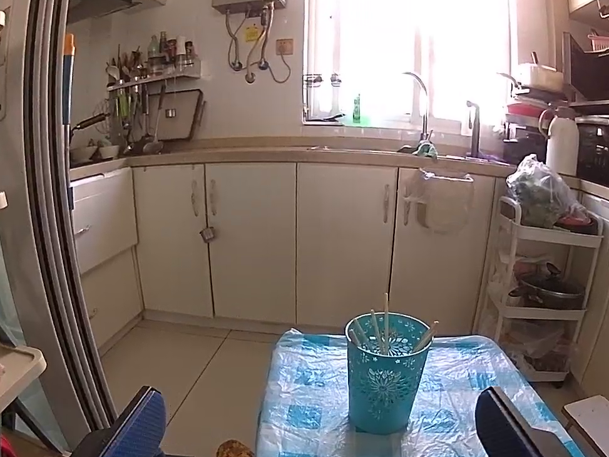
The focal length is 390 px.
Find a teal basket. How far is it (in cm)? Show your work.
Position in the image: (382, 382)
Endpoints: (348, 374), (422, 374)
Span in the image = 422 - 348 = 74 px
Physical span ≈ 10.7 cm
Distance from the camera = focal length × physical span / span in the image = 390 × 10.7 / 74 = 56.4 cm
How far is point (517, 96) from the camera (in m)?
1.42
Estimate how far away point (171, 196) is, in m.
1.47
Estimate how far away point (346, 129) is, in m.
1.83
